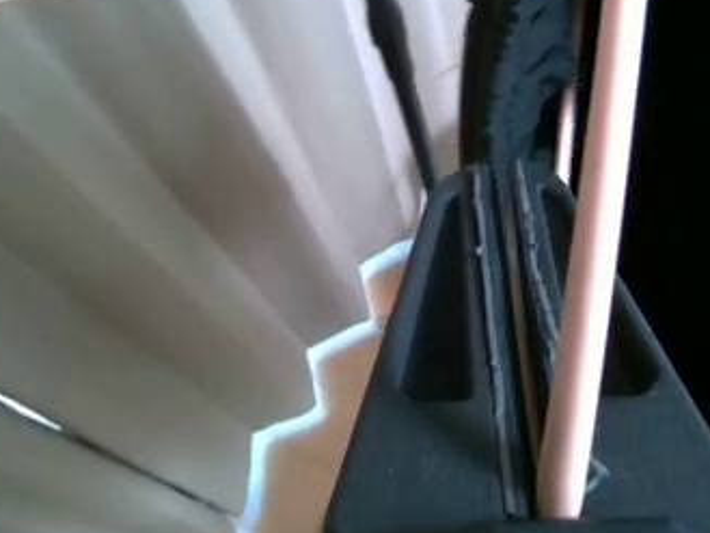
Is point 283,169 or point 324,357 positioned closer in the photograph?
point 283,169

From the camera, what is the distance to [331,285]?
1.301 meters

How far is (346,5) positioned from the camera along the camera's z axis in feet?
3.399

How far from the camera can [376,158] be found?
1309mm

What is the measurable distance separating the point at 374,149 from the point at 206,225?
37.2cm

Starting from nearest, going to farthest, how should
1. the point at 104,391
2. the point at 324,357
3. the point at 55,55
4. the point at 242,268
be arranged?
the point at 55,55 < the point at 104,391 < the point at 242,268 < the point at 324,357

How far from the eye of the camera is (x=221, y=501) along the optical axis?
1.215 metres

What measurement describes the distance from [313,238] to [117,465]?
17.09 inches

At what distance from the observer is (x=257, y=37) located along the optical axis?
97.7cm

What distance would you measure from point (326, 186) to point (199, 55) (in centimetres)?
46.2

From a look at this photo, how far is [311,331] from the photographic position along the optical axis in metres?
1.386

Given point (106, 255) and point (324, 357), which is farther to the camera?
point (324, 357)

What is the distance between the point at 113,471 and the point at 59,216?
0.360 metres

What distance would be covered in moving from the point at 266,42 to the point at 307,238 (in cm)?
32.4

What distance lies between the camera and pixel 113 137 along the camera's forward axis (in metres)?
0.854

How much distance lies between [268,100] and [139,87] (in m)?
0.239

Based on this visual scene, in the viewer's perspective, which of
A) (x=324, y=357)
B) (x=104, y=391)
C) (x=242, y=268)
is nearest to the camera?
(x=104, y=391)

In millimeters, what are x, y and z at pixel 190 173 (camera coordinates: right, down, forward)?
(-215, -125, 967)

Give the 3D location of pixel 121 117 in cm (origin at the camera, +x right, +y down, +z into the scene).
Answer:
(-27.0, -17.6, 85.8)

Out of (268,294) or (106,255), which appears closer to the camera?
(106,255)

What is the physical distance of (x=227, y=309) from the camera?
1091mm

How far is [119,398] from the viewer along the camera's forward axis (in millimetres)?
983

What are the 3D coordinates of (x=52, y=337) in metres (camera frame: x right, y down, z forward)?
(-0.345, 0.080, 0.872)
